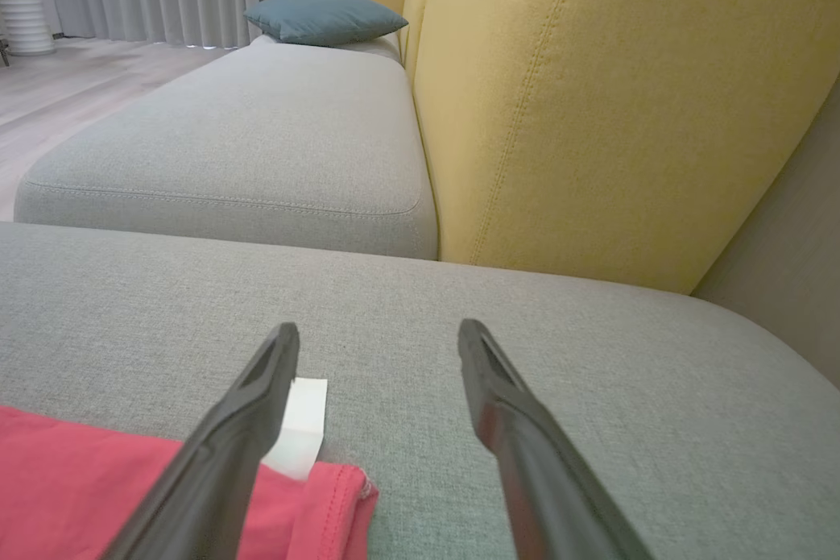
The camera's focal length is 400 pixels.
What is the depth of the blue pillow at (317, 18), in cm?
143.4
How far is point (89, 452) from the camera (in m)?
0.168
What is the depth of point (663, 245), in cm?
42.3
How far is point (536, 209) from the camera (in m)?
0.410
